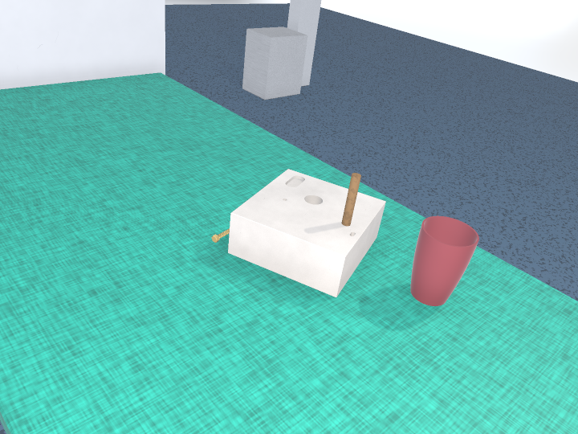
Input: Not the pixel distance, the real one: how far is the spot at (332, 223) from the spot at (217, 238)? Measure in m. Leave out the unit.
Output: 0.13
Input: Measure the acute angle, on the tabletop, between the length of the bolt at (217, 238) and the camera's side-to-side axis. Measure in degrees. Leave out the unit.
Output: 53
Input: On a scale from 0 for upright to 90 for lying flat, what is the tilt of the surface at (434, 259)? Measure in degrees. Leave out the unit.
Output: 3
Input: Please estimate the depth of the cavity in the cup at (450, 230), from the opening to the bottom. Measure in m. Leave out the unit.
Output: 0.08
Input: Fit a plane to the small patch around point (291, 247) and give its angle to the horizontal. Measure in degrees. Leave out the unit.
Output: 90
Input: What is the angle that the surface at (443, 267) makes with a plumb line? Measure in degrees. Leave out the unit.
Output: 4
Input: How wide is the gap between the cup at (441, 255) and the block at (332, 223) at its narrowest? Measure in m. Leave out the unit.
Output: 0.05
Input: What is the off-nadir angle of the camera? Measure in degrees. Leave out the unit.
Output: 59
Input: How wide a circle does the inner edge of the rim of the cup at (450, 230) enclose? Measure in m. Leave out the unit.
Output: 0.05
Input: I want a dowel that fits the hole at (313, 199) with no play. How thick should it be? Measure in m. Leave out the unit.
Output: 0.02
